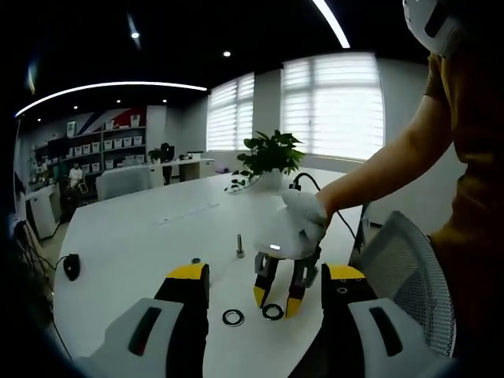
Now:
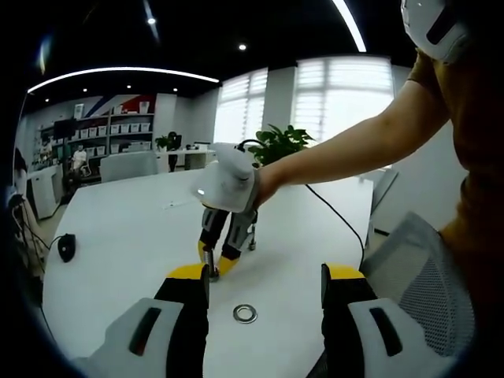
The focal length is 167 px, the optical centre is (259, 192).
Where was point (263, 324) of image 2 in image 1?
[252, 325]
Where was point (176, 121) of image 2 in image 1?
[167, 132]
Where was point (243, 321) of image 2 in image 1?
[232, 325]
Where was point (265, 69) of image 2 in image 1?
[252, 74]
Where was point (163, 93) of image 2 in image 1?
[153, 105]
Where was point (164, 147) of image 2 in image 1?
[158, 159]
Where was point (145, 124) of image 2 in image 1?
[137, 137]
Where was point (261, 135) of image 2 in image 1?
[248, 142]
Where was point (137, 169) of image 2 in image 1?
[133, 184]
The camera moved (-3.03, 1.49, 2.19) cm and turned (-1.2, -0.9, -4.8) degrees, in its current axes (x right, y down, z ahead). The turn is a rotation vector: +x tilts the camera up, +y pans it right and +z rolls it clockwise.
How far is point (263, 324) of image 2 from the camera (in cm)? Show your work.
Same point in image 1: (252, 325)
Lens distortion: too large to triangulate
Depth ≈ 18.0 cm
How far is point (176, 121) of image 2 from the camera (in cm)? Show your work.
Same point in image 1: (167, 132)
Lens distortion: too large to triangulate
Depth ≈ 449.5 cm
